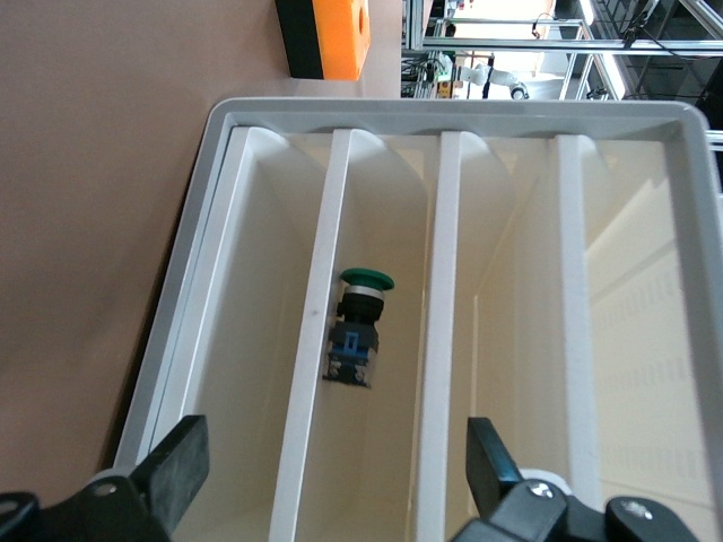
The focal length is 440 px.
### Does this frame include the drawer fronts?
nope

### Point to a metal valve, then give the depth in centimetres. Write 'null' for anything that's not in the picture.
null

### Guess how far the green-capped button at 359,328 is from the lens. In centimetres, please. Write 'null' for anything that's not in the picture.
roughly 29.2 cm

